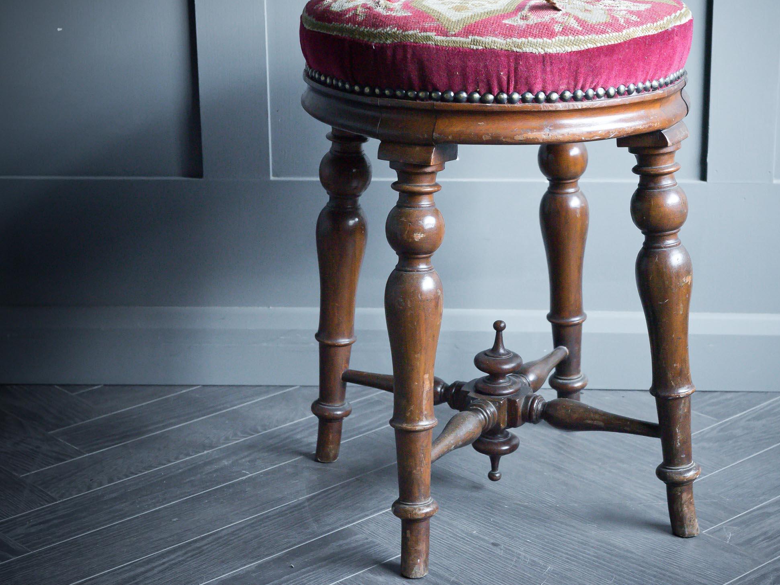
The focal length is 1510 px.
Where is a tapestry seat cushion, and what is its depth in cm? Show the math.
Position in the image: (495, 38)
Opposite edges: (301, 38), (692, 35)
Size in pixels = sqrt((692 - 301)**2 + (38 - 35)**2) = 391 px
True size ~ 32.4 cm
Distance = focal length * true size / size in pixels = 1510 * 32.4 / 391 = 125.1 cm
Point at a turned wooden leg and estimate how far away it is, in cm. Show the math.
Position in the image: (413, 334)
Opposite edges: (413, 577), (417, 146)
Size in pixels = sqrt((417 - 413)**2 + (577 - 146)**2) = 431 px
True size ~ 37.1 cm
Distance = focal length * true size / size in pixels = 1510 * 37.1 / 431 = 130.0 cm
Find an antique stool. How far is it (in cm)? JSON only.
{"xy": [499, 99], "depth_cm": 123.7}
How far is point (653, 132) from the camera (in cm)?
133.4
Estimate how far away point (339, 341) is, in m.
1.54
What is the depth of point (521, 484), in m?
1.55
